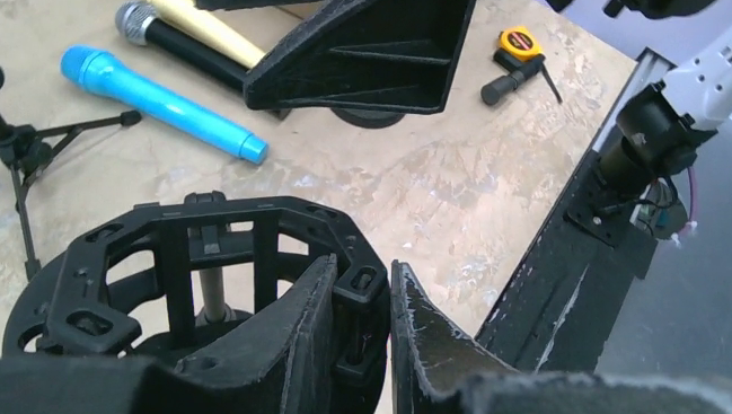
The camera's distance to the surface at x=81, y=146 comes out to 514 mm.
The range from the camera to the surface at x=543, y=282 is 515 mm.
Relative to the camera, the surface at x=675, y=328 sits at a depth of 508 mm.
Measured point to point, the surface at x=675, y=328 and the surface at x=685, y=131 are 212 mm apart.
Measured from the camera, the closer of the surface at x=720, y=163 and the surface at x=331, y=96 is the surface at x=331, y=96.
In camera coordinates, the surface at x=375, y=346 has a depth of 131 mm.
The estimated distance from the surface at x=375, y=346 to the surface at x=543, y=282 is 430 mm.
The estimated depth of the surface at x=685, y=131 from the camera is 467 mm.
